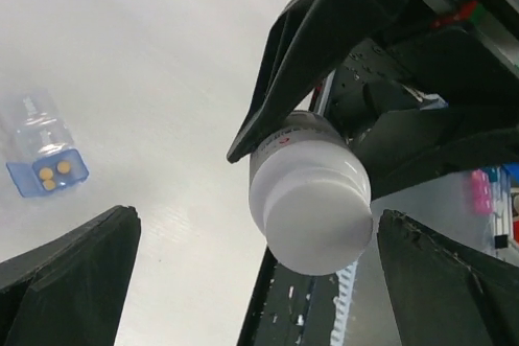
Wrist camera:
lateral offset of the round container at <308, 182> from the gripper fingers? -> Right 1.8cm.
